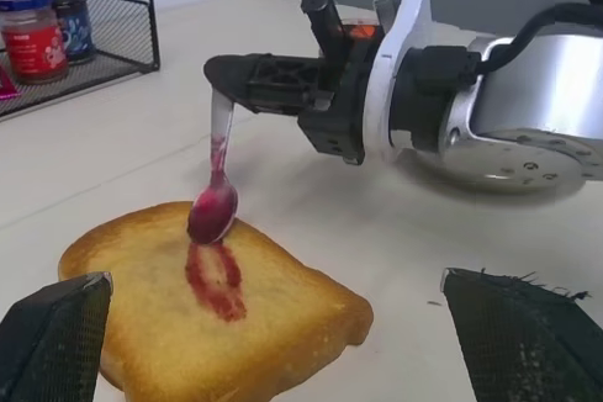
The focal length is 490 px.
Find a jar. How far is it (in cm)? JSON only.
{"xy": [26, 16], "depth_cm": 46.8}
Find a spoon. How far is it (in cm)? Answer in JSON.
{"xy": [212, 211], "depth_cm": 25.4}
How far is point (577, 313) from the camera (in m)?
0.069
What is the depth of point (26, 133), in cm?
41.3
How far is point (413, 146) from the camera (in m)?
0.229
